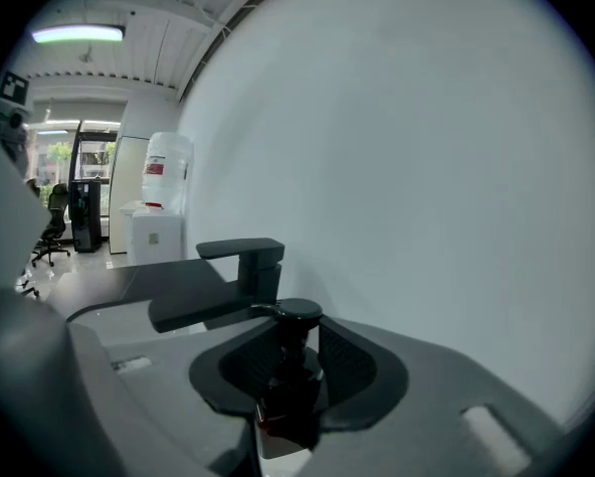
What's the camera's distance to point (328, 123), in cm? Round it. 18cm
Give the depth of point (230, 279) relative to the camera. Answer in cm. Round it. 39cm
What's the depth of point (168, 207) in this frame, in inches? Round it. 28in
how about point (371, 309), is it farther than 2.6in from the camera yes
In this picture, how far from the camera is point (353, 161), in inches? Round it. 6in
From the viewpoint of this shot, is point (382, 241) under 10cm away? no
